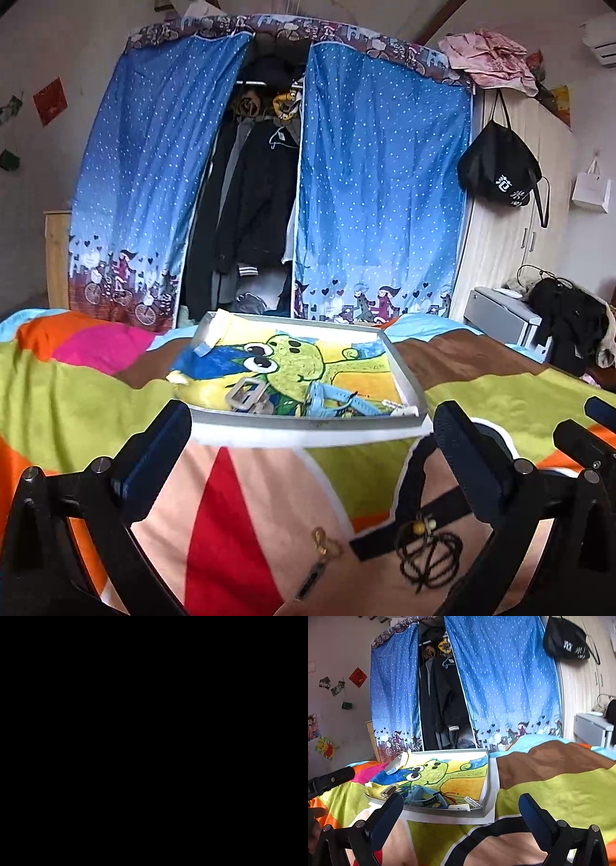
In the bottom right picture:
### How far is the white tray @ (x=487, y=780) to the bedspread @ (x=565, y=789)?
Just about 7.6 inches.

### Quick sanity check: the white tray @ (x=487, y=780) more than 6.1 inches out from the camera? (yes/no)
Yes.

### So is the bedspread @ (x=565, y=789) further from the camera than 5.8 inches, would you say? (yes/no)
Yes.

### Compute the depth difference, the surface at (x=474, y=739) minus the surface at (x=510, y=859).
32.3 inches more distance.

